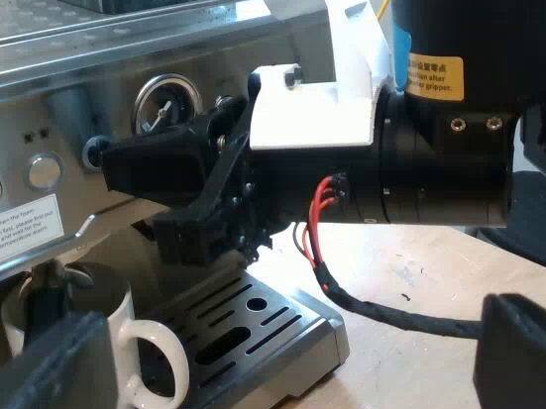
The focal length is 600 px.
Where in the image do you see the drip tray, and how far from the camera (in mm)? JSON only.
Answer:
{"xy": [270, 322], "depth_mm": 514}

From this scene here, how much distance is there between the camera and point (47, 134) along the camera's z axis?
10.98 inches

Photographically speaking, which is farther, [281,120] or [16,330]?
[16,330]

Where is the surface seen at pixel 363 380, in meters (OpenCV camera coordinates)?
(0.080, 0.158, 0.535)

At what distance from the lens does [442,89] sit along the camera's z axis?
0.666ft

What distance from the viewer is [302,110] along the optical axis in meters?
0.24

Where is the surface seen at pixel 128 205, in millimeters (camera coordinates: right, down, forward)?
(-79, 1, 328)

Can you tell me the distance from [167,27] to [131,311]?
187 millimetres

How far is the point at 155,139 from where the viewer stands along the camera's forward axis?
0.892 feet

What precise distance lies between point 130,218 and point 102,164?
0.170ft

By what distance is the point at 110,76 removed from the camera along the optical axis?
294mm

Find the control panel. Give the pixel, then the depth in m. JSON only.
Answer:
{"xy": [13, 159], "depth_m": 0.271}

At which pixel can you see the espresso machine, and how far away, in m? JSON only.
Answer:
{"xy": [70, 80], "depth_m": 0.279}

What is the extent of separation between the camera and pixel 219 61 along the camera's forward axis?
341mm

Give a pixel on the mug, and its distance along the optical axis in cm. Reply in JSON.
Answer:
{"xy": [122, 342], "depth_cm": 38.8}

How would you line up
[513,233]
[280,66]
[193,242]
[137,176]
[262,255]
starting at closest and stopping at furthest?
1. [193,242]
2. [280,66]
3. [137,176]
4. [262,255]
5. [513,233]

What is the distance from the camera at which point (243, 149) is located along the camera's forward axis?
238 mm

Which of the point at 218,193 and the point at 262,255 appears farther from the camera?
the point at 262,255

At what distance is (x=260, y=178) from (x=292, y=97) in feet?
0.12

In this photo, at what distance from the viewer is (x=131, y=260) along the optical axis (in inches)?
18.92

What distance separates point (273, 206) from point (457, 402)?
34.9cm
